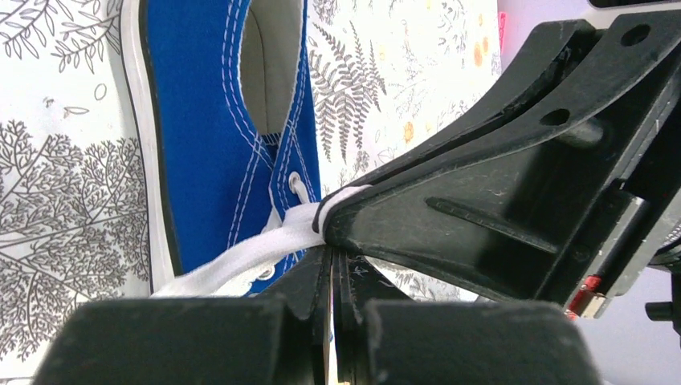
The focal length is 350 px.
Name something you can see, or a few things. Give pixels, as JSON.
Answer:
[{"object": "lace", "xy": [249, 253]}]

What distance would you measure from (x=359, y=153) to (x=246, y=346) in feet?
0.854

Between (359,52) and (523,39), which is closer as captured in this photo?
(359,52)

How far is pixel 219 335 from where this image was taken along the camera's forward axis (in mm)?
31

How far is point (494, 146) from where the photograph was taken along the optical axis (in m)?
0.107

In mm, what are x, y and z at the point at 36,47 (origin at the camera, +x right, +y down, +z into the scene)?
(-116, -56, 129)

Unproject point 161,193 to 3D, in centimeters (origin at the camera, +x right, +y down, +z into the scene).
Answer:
(-7.6, -0.1, 14.4)

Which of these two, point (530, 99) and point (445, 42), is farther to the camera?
point (445, 42)

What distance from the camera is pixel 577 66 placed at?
0.406 ft

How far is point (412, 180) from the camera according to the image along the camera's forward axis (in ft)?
0.355

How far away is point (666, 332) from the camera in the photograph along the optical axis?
0.576 m

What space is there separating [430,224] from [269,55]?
12.2 cm

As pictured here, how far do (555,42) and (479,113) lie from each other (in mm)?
39

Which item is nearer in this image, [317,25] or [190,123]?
[190,123]

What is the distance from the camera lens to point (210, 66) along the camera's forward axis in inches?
4.89

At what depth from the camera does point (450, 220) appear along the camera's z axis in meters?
0.116

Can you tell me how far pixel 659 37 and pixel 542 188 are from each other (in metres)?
0.053

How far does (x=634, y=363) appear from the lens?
24.39 inches
